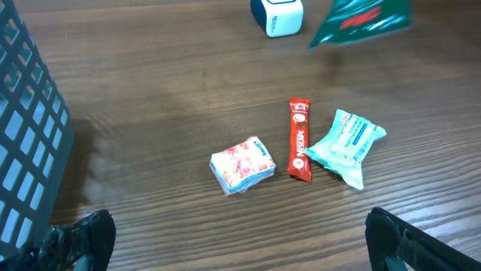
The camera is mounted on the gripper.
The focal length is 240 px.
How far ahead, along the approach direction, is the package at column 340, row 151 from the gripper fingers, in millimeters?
208 millimeters
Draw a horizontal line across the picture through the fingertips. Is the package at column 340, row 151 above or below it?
above
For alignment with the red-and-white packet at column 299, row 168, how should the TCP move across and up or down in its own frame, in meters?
right by 0.08 meters and down by 0.11 meters
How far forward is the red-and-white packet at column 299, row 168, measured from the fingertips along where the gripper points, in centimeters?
20 centimeters
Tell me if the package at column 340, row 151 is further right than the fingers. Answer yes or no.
yes
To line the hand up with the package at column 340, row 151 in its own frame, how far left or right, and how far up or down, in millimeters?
right by 130 millimeters and down by 87 millimeters
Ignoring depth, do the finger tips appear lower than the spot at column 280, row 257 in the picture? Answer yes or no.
no
